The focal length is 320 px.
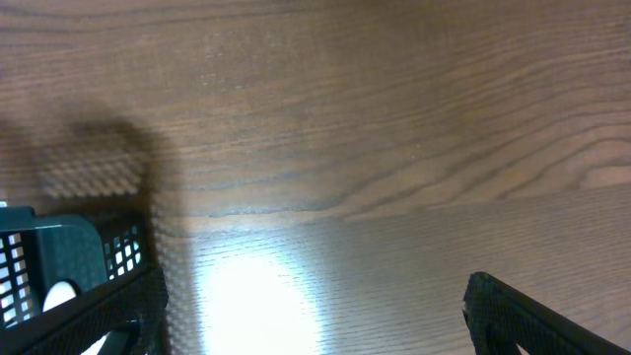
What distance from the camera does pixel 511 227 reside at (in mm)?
302

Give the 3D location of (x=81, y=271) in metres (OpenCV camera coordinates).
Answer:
(-0.220, 0.091, 0.301)

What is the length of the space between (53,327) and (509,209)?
33.5 centimetres

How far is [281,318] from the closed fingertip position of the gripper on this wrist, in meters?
0.245

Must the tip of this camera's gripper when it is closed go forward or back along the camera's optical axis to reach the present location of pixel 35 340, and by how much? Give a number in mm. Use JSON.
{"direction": "back", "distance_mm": 36}

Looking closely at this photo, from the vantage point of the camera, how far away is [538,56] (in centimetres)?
28.1

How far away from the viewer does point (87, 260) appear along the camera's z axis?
0.984 ft

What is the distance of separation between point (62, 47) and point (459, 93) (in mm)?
355

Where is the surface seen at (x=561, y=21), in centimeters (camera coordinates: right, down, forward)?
(21.8, -13.6, 27.7)

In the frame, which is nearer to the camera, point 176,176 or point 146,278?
point 146,278

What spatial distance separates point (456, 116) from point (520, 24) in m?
0.095

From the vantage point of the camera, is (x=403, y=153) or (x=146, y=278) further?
(x=403, y=153)

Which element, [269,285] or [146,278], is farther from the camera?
[269,285]

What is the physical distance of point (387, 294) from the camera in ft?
1.020

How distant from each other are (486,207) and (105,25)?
38.1cm

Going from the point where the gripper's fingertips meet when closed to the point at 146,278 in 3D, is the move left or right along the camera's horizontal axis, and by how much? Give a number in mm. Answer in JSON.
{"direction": "left", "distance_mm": 46}

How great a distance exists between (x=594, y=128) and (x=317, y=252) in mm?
279

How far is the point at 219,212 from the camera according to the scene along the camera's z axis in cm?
30.0

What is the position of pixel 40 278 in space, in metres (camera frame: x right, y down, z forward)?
(-0.257, 0.097, 0.300)

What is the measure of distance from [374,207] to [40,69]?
0.324 meters

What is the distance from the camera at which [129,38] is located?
27.9 cm

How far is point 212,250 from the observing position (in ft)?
1.000

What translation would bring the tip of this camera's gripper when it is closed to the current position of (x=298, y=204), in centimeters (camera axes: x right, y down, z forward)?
(-1.3, -0.8, 20.4)

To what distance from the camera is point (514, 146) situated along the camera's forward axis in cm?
29.2

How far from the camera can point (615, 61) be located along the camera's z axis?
282 mm
